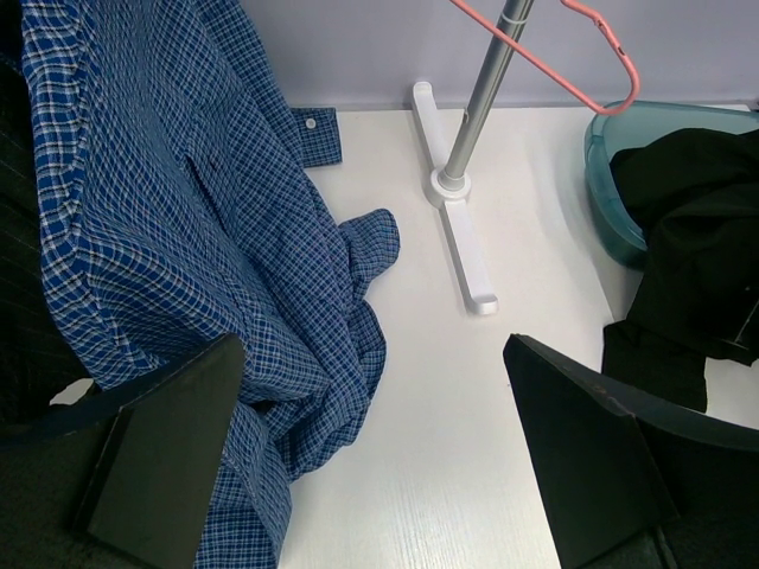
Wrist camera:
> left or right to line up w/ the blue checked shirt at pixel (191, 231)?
Left.
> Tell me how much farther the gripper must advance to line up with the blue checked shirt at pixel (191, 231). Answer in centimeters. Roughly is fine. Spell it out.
Eleven centimetres.
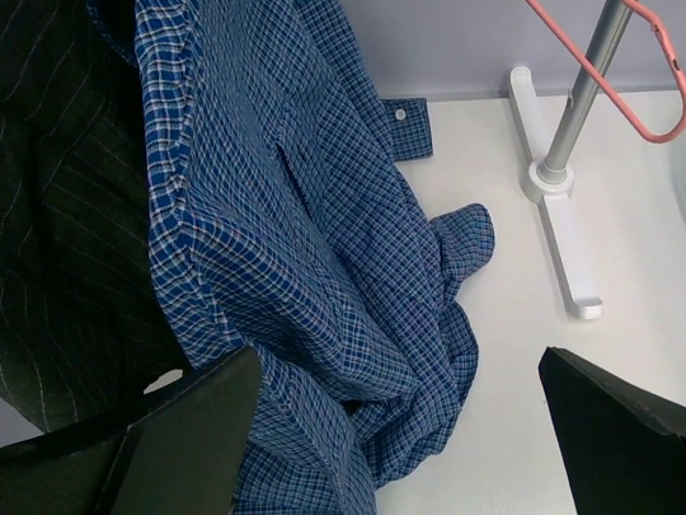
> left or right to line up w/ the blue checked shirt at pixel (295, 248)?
Left.
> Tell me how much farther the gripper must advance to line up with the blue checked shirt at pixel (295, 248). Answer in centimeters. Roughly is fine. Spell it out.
Eleven centimetres.
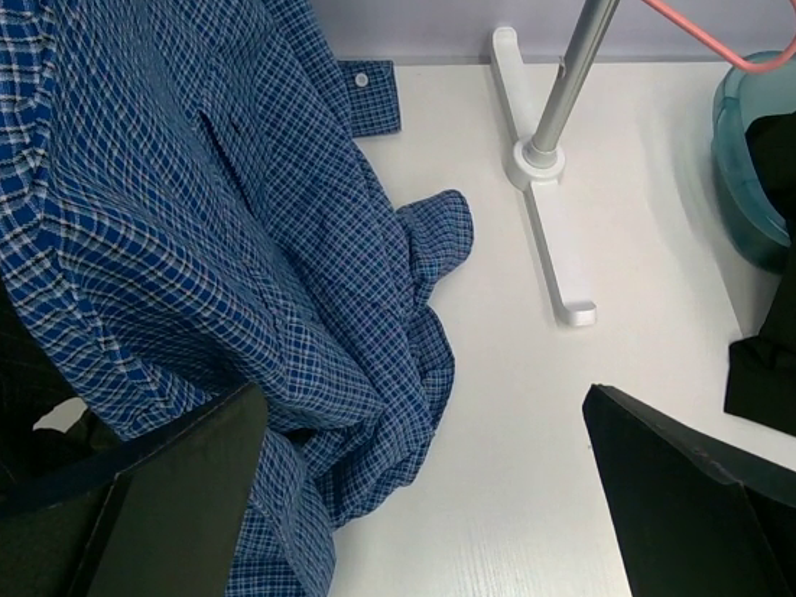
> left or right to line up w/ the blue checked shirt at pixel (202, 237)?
Left.
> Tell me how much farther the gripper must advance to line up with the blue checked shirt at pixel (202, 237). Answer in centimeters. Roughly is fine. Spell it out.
Nine centimetres.
